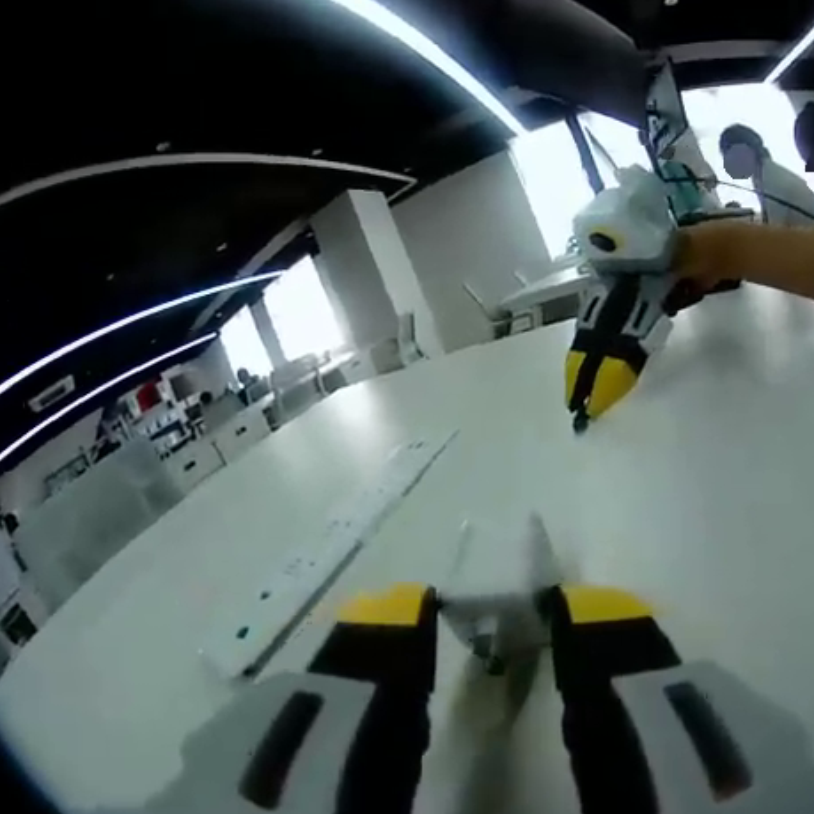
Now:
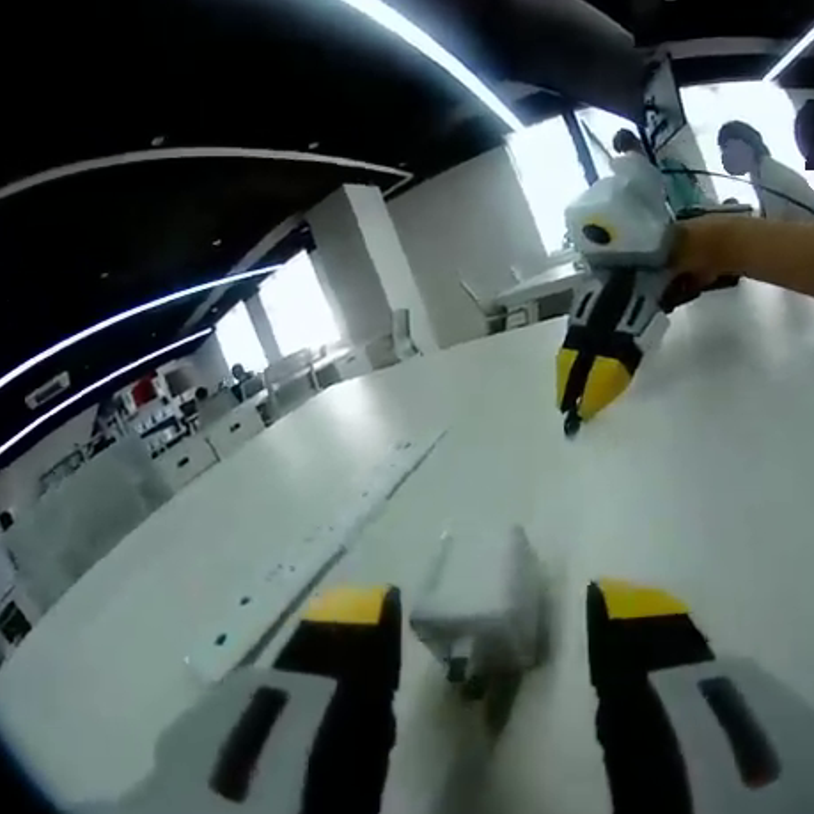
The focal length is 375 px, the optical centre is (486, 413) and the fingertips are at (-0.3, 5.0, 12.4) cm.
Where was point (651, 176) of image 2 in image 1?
[655, 187]
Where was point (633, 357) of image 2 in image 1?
[639, 358]
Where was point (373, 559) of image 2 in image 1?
[391, 552]
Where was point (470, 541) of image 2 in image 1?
[489, 530]
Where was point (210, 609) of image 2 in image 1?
[227, 604]
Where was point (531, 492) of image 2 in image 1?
[543, 486]
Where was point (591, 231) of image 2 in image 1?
[597, 239]
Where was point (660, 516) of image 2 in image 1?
[663, 506]
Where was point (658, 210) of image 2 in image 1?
[662, 219]
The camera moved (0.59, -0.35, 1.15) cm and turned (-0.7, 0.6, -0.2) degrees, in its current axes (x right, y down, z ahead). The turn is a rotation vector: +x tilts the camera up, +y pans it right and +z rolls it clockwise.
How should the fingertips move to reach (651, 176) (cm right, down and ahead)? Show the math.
Same point in image 1: (655, 187)
Lens distortion: too large to triangulate
Depth ≈ 20.6 cm
Right of the camera ≈ 11.6 cm
Down from the camera ≈ -16.7 cm
From the fingertips = (right, down, depth) - fingertips = (11.6, -16.7, 20.6) - (-0.3, 5.0, 12.4) = (11.9, -21.7, 8.2) cm
Between the fingers? no
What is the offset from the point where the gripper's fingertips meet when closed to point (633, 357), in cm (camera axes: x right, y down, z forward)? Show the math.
Same point in image 1: (639, 358)
Lens distortion: small
Without the rotation = (639, 358) rotated by (0.7, -0.6, 0.2) degrees = (635, 354)
Parallax in y = 354 - 357 = -3 px, too small to triangulate
Depth ≈ 25.0 cm
Right of the camera ≈ 10.5 cm
Down from the camera ≈ -4.0 cm
From the fingertips = (right, down, depth) - fingertips = (10.5, -4.0, 25.0) - (-0.3, 5.0, 12.4) = (10.8, -9.0, 12.6) cm
Between the fingers? no
